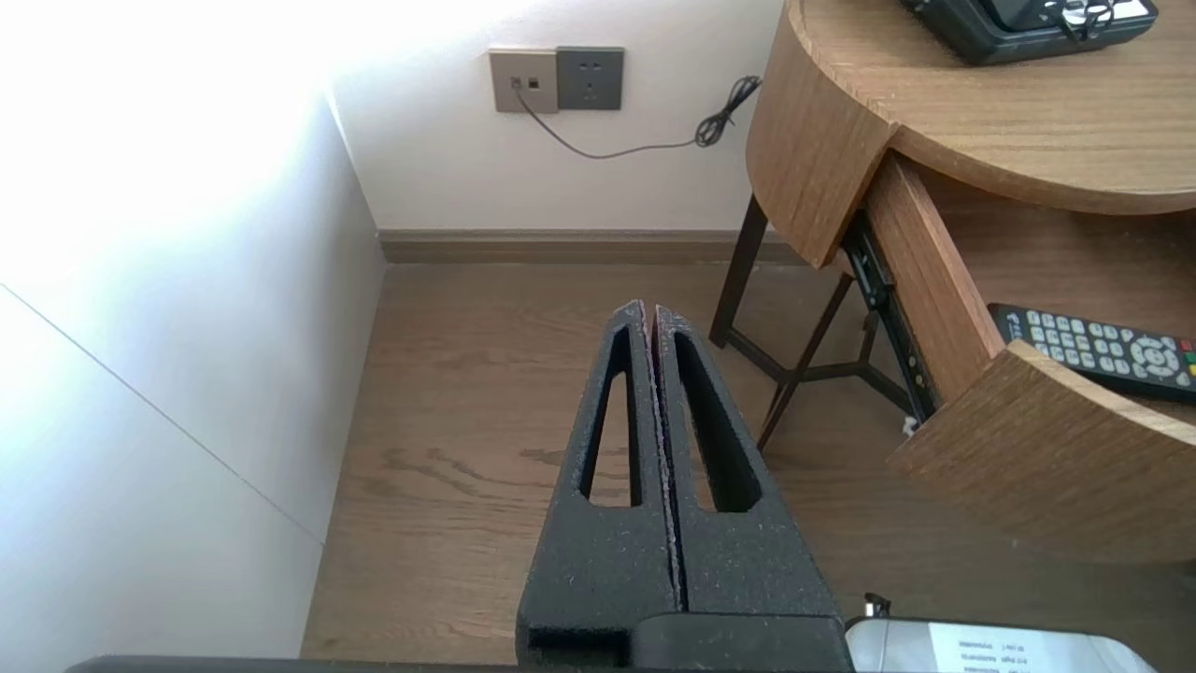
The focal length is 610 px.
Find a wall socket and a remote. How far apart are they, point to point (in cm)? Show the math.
Wall socket: at (525, 66), depth ≈ 79.3 cm
Remote: at (1135, 361), depth ≈ 41.1 cm
Gap in the image plane ≈ 59.6 cm
Depth gap = 79.3 - 41.1 = 38.2 cm
Total distance = √(gap in the image plane² + depth gap²) = √(59.6² + 38.2²) = 70.8 cm
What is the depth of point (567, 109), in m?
0.85
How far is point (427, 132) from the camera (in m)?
0.88
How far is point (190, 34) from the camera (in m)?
0.54
